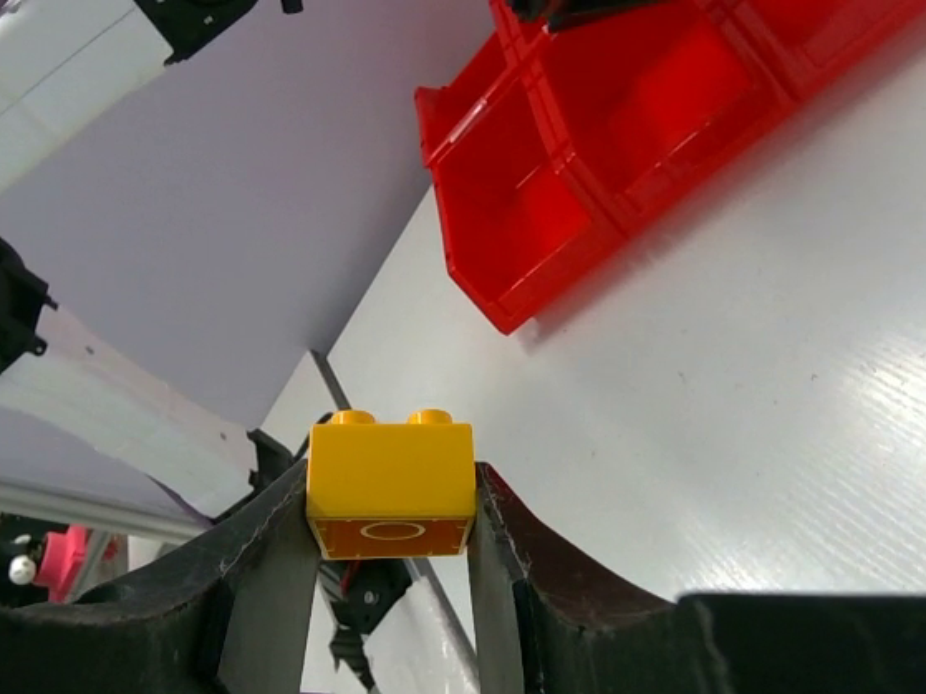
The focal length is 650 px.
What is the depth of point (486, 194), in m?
0.59
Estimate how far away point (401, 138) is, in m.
0.74
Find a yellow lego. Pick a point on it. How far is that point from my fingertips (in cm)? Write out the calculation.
Where the fingertips would meet: pixel (395, 475), depth ≈ 14.9 cm
Yellow lego: pixel (390, 487), depth ≈ 12.7 cm
Forward = object depth - fingertip depth = 12.7 - 14.9 = -2.2 cm
Right of the fingertips ≈ 0.0 cm
Down from the fingertips ≈ 0.0 cm
Total distance = √(forward² + right² + down²) = √((-2.2)² + 0.0² + 0.0²) = 2.2 cm
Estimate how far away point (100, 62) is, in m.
0.30
